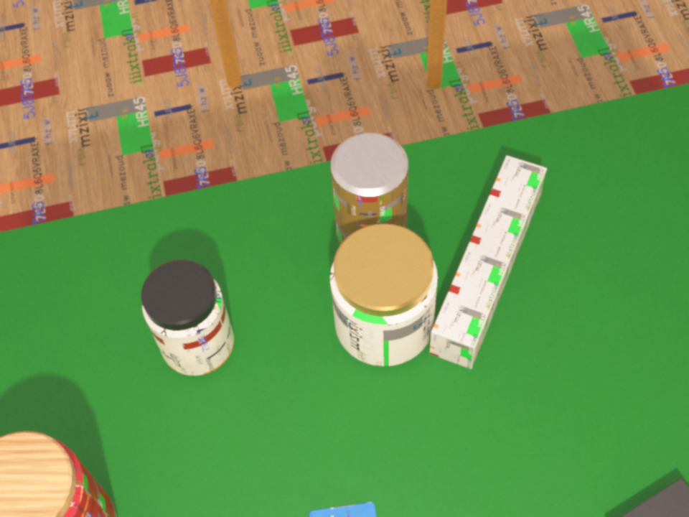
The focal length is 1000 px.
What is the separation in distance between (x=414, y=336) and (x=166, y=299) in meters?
0.209

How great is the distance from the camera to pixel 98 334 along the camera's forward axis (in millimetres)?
913

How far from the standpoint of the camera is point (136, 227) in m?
0.970

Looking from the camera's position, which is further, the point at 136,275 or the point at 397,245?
the point at 136,275

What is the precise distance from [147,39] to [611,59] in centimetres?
90.0

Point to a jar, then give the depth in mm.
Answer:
(384, 294), 801 mm

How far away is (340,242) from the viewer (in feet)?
3.063

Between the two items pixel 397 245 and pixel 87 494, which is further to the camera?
pixel 397 245

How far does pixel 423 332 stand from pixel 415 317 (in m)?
0.044

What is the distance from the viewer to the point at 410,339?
845 mm

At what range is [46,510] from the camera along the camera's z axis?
0.698 metres

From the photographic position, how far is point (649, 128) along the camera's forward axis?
100.5cm

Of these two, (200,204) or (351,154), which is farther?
(200,204)

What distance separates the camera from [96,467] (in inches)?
33.46

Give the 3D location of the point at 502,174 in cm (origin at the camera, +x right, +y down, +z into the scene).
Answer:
(14.7, -7.8, 92.9)

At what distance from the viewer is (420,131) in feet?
6.018

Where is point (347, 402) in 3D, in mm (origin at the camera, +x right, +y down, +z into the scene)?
(2, 125, 870)

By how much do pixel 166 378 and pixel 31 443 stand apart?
7.13 inches
